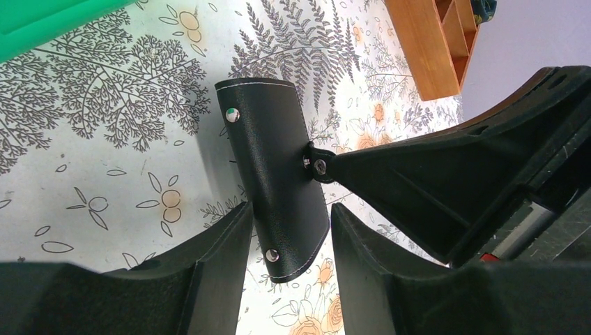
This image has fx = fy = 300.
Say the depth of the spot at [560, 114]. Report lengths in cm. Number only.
12.0
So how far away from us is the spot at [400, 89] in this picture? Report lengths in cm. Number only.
35.7
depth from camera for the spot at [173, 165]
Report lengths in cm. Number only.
15.0
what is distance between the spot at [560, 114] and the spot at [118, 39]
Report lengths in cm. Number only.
19.2
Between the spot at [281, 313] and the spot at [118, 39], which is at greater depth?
spot at [281, 313]
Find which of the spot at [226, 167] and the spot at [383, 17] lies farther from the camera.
spot at [383, 17]
